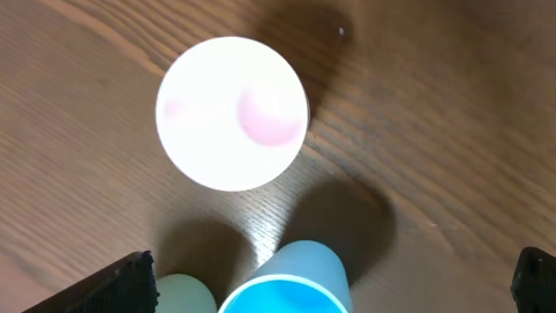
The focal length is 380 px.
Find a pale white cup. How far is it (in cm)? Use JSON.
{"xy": [233, 105], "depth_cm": 25.5}
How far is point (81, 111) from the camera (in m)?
0.285
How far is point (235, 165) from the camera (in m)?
0.203
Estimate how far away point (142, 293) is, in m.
0.090
